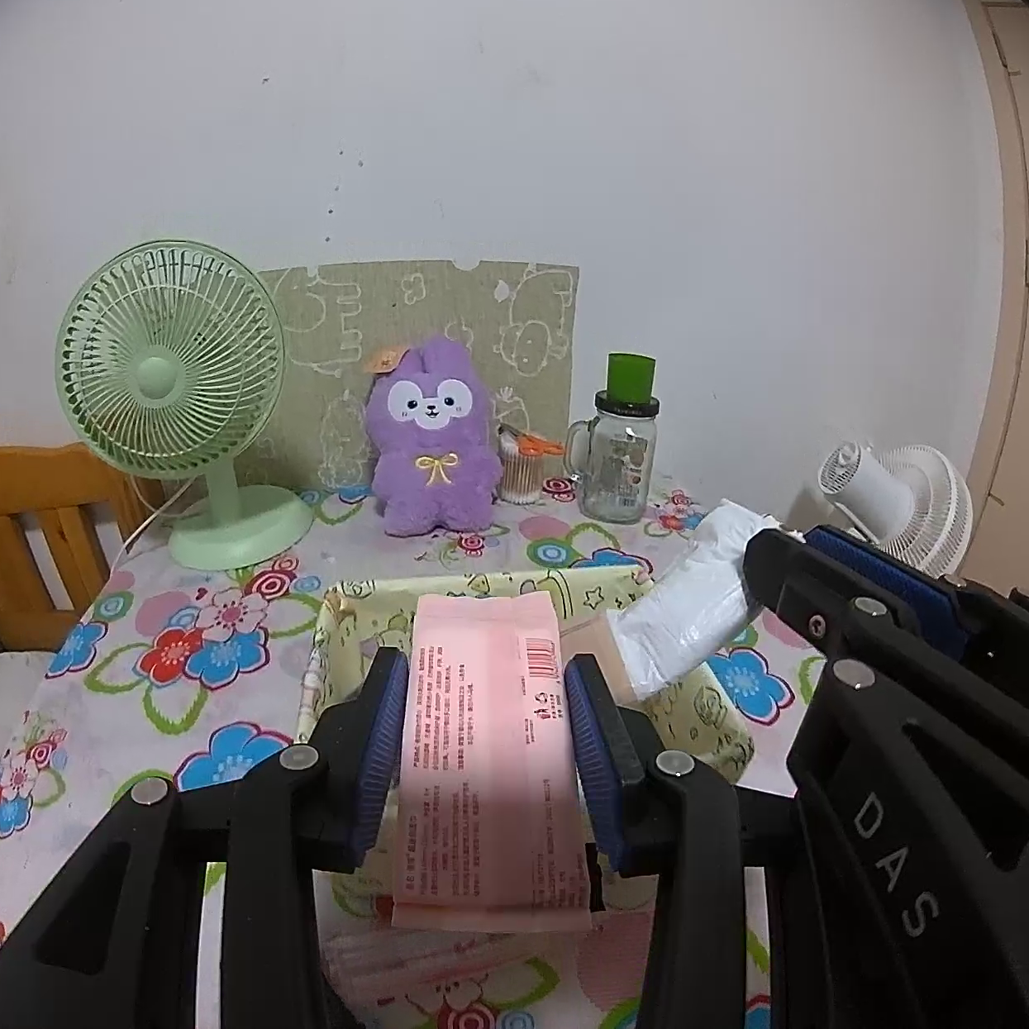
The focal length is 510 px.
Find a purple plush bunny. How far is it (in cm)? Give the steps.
Pixel: (428, 415)
Edge pixels: (373, 442), (488, 430)
Apparent span = √((488 - 373)² + (442 - 430)²) = 116 px
Real span ≈ 12.5 cm
Depth = focal length × real span / apparent span = 510 × 12.5 / 116 = 55.0 cm
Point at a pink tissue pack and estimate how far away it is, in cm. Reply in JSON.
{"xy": [488, 836], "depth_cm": 9.0}
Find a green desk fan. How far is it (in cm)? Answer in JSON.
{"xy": [171, 340], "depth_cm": 32.7}
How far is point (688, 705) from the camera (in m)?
0.23
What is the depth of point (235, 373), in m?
0.37
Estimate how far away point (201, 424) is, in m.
0.37
